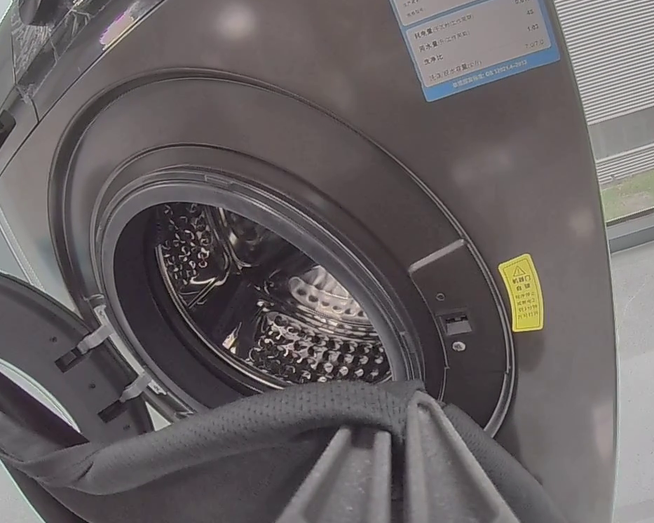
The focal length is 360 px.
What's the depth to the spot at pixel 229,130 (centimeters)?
Roughly 21.6 cm from the viewpoint.
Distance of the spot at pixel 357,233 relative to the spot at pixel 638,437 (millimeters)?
It's about 611 mm.
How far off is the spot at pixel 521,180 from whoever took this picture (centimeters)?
Somewhere near 16.1 cm.
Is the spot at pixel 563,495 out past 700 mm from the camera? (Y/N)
N.
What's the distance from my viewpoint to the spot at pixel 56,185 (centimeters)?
31.1 cm, roughly.
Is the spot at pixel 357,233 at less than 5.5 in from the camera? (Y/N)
N.
